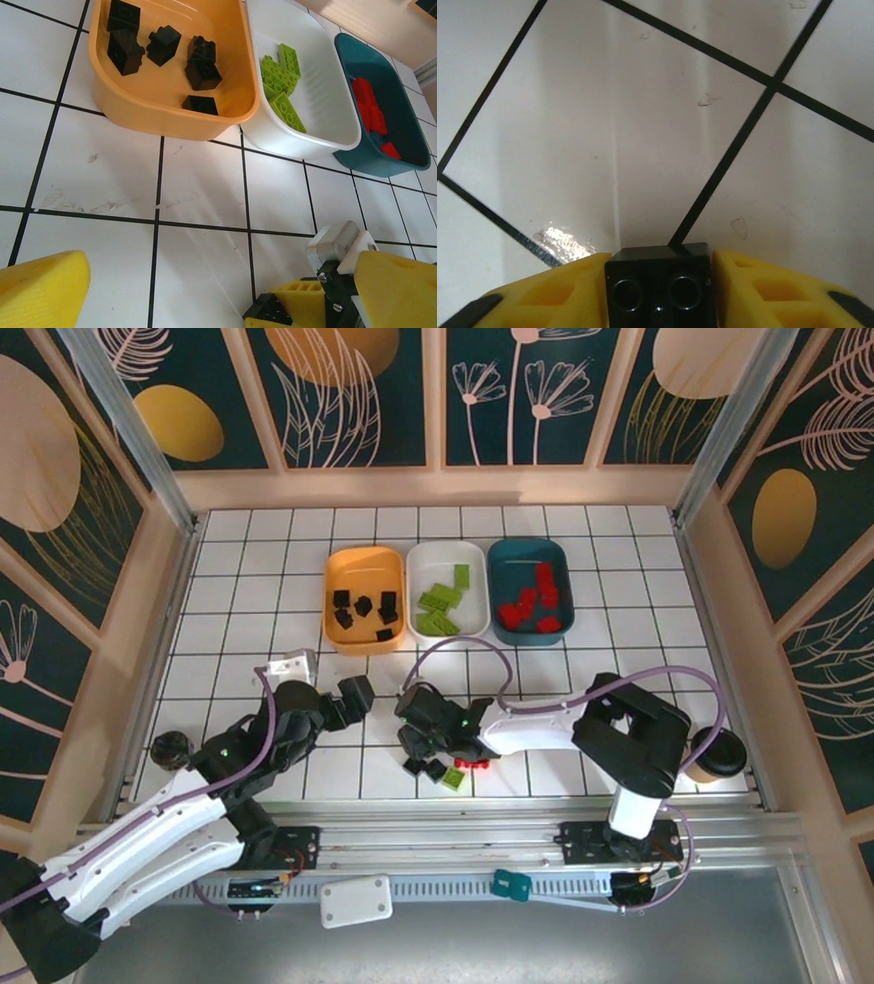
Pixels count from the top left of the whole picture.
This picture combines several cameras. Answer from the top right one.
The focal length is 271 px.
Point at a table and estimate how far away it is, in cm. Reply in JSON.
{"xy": [608, 123], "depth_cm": 10.5}
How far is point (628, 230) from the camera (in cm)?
10.0
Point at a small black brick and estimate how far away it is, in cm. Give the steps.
Pixel: (659, 290)
Edges: (607, 292), (712, 284)
Size in the image = sqrt((712 - 607)^2 + (292 - 284)^2) = 105 px
Real size: about 3.0 cm
Distance from the camera = focal length * real size / size in the image = 271 * 3.0 / 105 = 7.7 cm
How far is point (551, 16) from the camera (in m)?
0.11
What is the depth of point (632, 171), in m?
0.10
